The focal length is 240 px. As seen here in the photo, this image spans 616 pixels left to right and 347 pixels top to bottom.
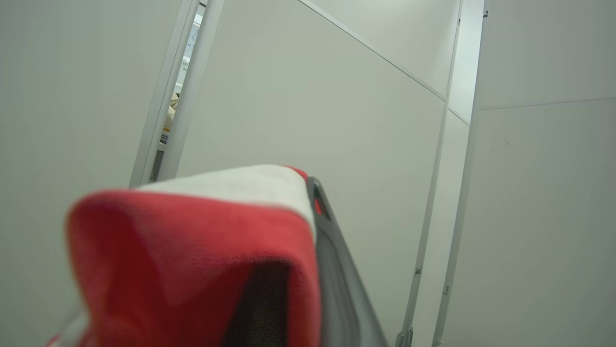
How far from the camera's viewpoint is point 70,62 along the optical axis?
386mm

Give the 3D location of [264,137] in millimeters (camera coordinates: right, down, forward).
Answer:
(-103, -87, 591)

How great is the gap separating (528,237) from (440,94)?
0.61 m

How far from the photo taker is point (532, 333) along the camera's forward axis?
2.224 ft

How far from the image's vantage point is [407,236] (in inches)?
37.26

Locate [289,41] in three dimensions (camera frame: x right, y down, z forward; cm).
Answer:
(-4.2, -33.4, 59.7)

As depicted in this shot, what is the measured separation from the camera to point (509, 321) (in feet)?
2.44

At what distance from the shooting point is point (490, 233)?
2.786 ft

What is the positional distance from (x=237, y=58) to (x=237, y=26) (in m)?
0.07

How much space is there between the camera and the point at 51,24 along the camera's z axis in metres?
0.36

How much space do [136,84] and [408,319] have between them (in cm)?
126.2

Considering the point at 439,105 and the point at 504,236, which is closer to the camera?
the point at 504,236

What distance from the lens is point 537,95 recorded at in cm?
79.2

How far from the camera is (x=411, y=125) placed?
34.77 inches

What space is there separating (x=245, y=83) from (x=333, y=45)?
29.0cm

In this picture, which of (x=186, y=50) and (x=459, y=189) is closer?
(x=186, y=50)

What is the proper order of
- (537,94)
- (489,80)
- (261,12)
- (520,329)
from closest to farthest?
1. (261,12)
2. (520,329)
3. (537,94)
4. (489,80)

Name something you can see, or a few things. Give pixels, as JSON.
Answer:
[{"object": "red shorts", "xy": [192, 250]}]
